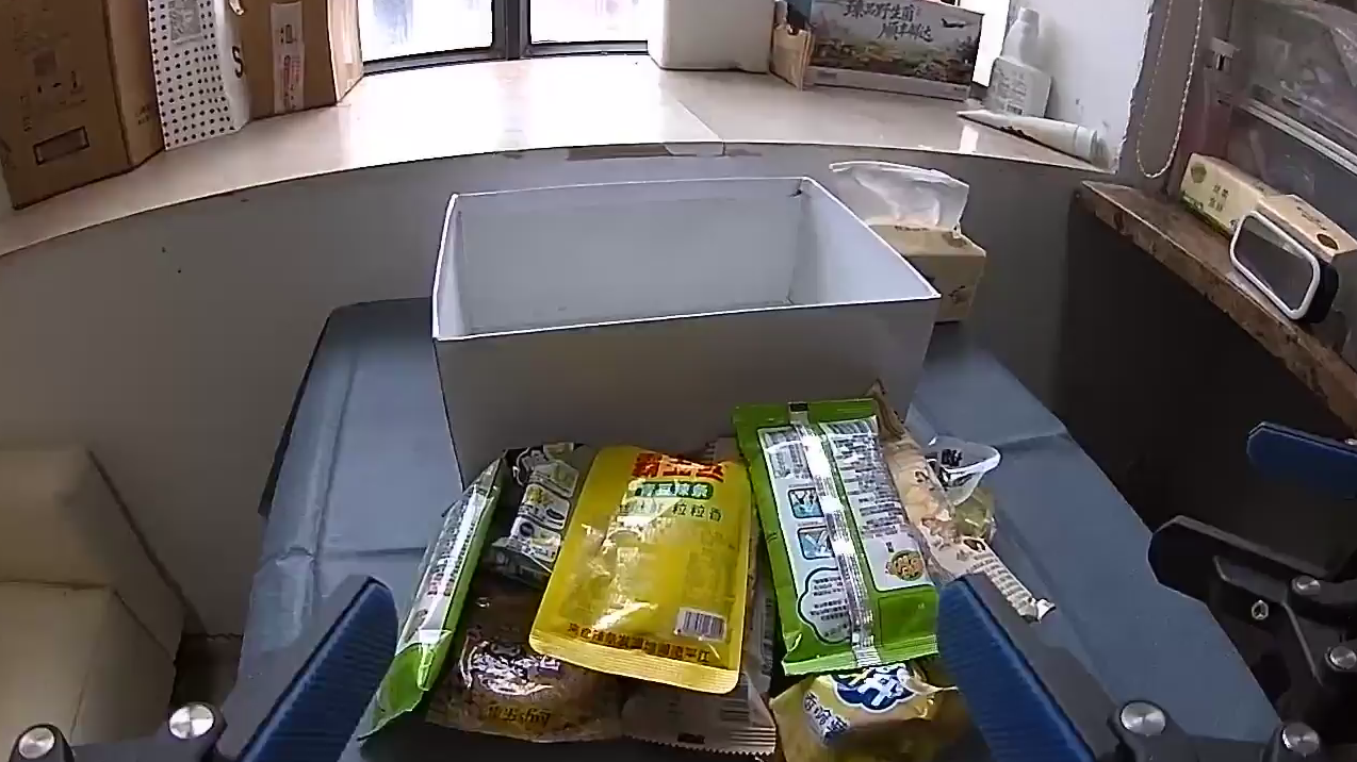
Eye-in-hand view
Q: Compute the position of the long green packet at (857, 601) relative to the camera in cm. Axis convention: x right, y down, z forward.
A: (7.8, 8.9, 25.9)
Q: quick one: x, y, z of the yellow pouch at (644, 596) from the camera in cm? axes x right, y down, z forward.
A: (-1.2, 8.9, 27.4)
